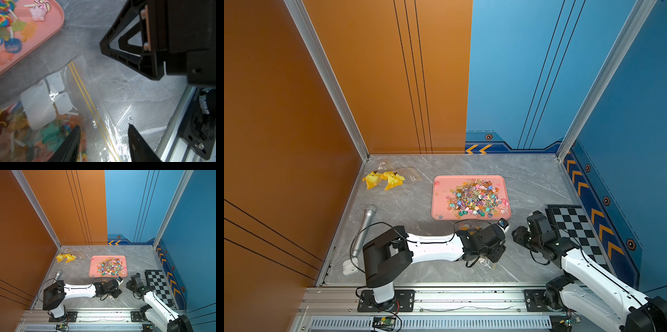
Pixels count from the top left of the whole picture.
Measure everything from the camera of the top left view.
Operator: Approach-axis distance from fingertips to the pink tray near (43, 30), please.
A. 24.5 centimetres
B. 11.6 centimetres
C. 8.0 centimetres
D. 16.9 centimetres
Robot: B
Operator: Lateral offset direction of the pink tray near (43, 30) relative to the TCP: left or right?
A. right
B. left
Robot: B
